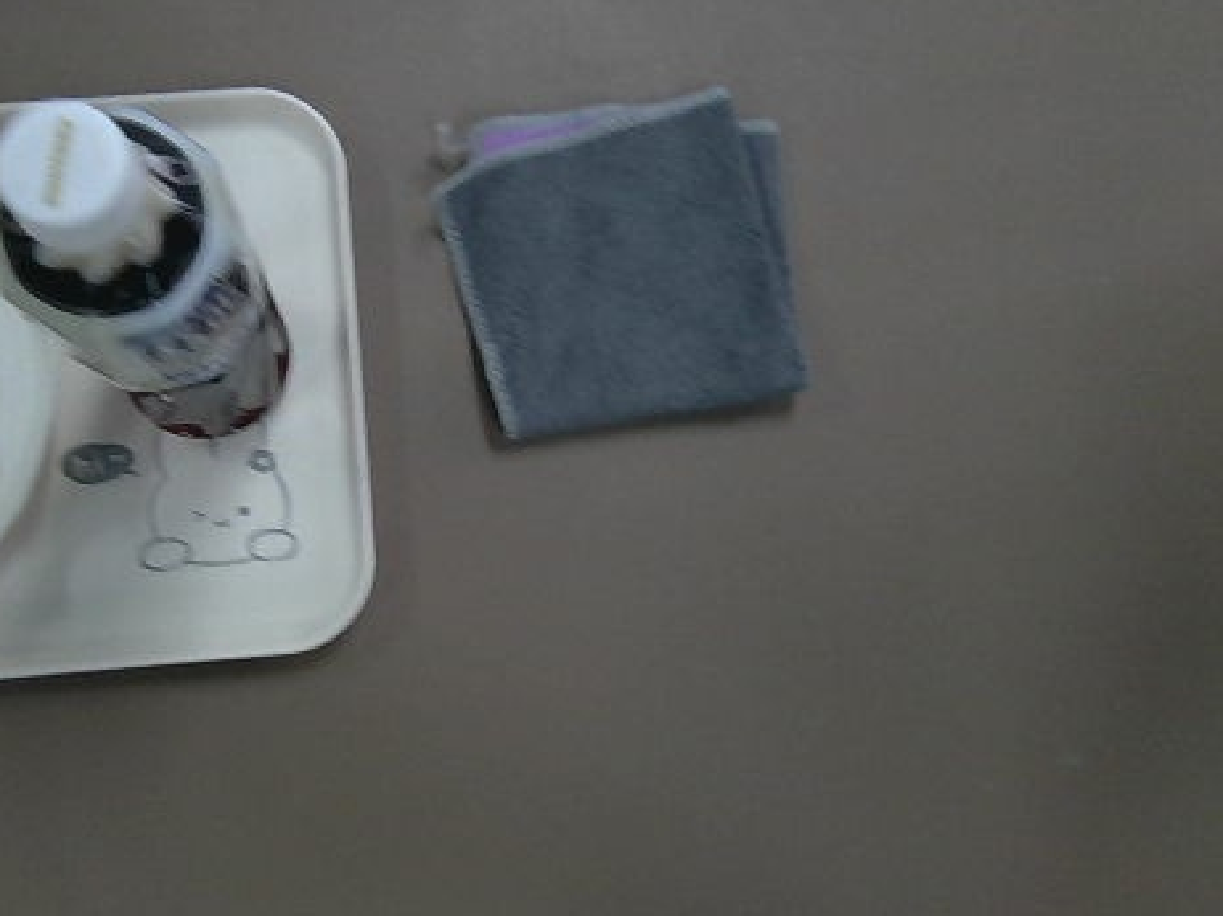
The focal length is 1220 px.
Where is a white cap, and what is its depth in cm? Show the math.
Location: (67, 173)
Edge pixels: (21, 225), (117, 130)
Size in pixels = √((117 - 21)² + (225 - 130)²) = 135 px
Actual size ≈ 3.0 cm
Distance from the camera = focal length · actual size / size in pixels = 1220 · 3.0 / 135 = 27.1 cm
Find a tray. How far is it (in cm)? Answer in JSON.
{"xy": [162, 546], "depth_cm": 47.0}
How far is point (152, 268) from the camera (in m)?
0.300
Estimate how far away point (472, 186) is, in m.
0.478
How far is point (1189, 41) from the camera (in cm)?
50.7
